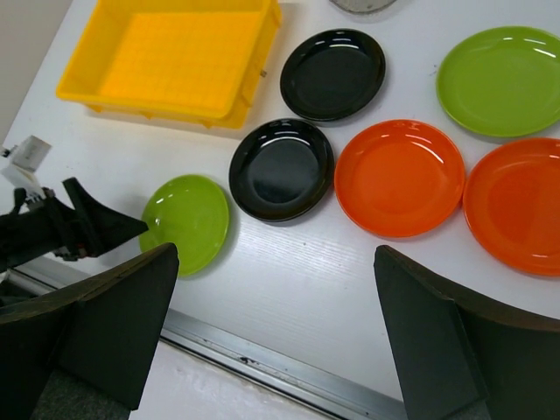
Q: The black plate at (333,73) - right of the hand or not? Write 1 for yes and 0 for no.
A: 1
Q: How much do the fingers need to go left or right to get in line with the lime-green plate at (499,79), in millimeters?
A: Roughly 265mm right for the lime-green plate at (499,79).
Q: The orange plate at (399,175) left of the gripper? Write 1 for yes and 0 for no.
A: 0
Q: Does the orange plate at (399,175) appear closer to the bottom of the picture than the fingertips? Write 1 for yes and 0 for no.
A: 0.
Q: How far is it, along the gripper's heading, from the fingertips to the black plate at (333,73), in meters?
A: About 0.384m along the axis.
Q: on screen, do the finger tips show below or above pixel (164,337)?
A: In the frame, the finger tips are above pixel (164,337).
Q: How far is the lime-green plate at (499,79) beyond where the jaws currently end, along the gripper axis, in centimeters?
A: Estimated 31.2cm.
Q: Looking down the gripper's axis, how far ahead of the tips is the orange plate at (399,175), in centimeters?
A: Roughly 22.4cm.
